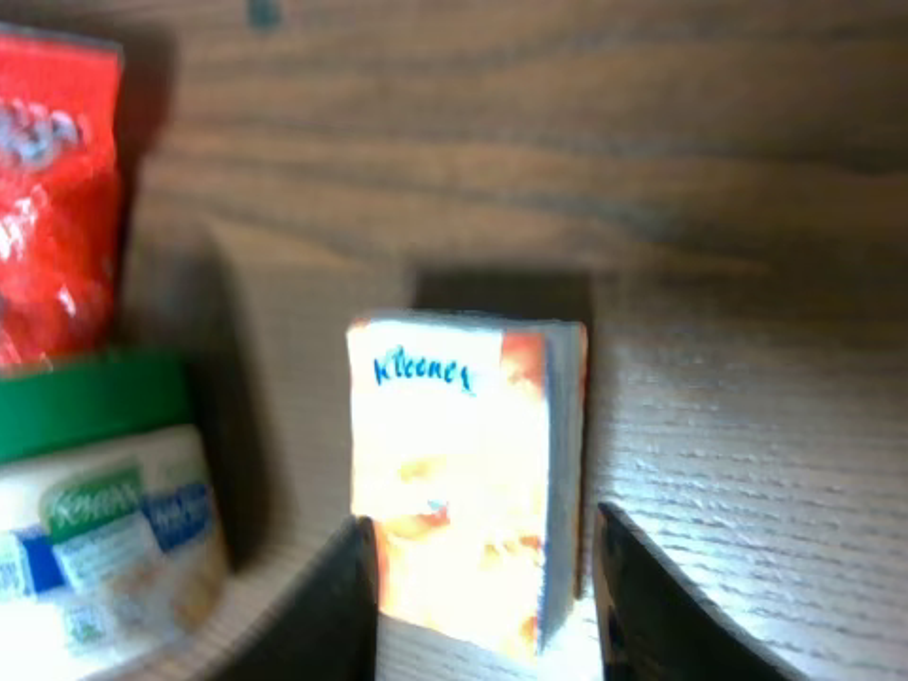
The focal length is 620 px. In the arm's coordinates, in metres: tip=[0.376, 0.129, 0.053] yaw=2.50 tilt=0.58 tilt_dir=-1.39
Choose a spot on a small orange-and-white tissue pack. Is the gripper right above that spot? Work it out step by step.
Small orange-and-white tissue pack: pixel (466, 381)
Going straight down, the gripper lands at: (542, 501)
Offset right in the image ≈ -0.016 m
Offset up in the image ≈ 0.024 m
Image right, in the arm's axes = (cos(yaw), sin(yaw)) = (cos(2.50), sin(2.50)) = (-0.801, 0.598)
Image up, in the arm's axes = (-sin(yaw), cos(yaw)) = (-0.598, -0.801)
Move = offset right × image right + offset up × image up = -0.016 × (-0.801, 0.598) + 0.024 × (-0.598, -0.801) = (-0.002, -0.029) m
New position = tip + move = (0.376, 0.129) + (-0.002, -0.029) = (0.374, 0.100) m
Length of the move = √((-0.002)² + (-0.029)²) = 0.029 m
Lined up (within 0.02 m)? 0.029 ≥ 0.02, so no
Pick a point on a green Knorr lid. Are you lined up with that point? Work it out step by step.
Green Knorr lid: pixel (112, 396)
Going straight down, the gripper lands at: (542, 501)
Offset right in the image ≈ -0.122 m
Offset up in the image ≈ 0.014 m
Image right, in the arm's axes = (cos(yaw), sin(yaw)) = (cos(2.50), sin(2.50)) = (-0.801, 0.598)
Image up, in the arm's axes = (-sin(yaw), cos(yaw)) = (-0.598, -0.801)
Move = offset right × image right + offset up × image up = -0.122 × (-0.801, 0.598) + 0.014 × (-0.598, -0.801) = (0.089, -0.084) m
New position = tip + move = (0.376, 0.129) + (0.089, -0.084) = (0.465, 0.045) m
Length of the move = √(0.089² + (-0.084)²) = 0.122 m
Lined up (within 0.02 m)? 0.122 ≥ 0.02, so no
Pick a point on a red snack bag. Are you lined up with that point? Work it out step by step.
Red snack bag: pixel (16, 87)
Going straight down, the gripper lands at: (542, 501)
Offset right in the image ≈ -0.180 m
Offset up in the image ≈ 0.110 m
Image right, in the arm's axes = (cos(yaw), sin(yaw)) = (cos(2.50), sin(2.50)) = (-0.801, 0.598)
Image up, in the arm's axes = (-sin(yaw), cos(yaw)) = (-0.598, -0.801)
Move = offset right × image right + offset up × image up = -0.180 × (-0.801, 0.598) + 0.110 × (-0.598, -0.801) = (0.078, -0.196) m
New position = tip + move = (0.376, 0.129) + (0.078, -0.196) = (0.454, -0.067) m
Length of the move = √(0.078² + (-0.196)²) = 0.211 m
Lined up (within 0.02 m)? 0.211 ≥ 0.02, so no
